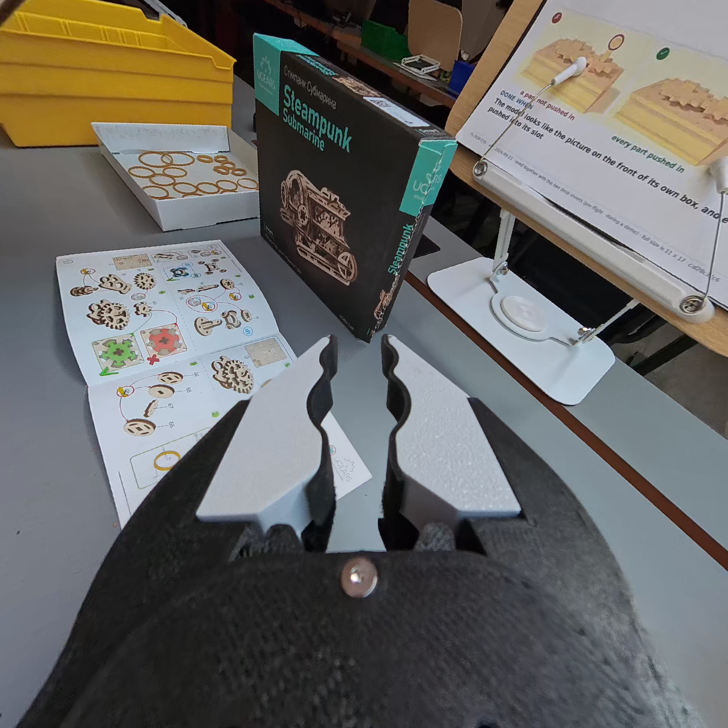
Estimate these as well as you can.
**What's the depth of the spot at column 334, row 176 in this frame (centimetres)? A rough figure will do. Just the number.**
23

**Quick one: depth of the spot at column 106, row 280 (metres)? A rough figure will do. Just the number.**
0.26

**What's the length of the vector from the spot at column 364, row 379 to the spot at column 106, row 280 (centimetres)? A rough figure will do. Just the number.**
24

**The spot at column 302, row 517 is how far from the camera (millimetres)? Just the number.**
72

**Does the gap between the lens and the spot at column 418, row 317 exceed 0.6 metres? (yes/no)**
No

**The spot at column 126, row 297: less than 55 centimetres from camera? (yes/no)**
Yes

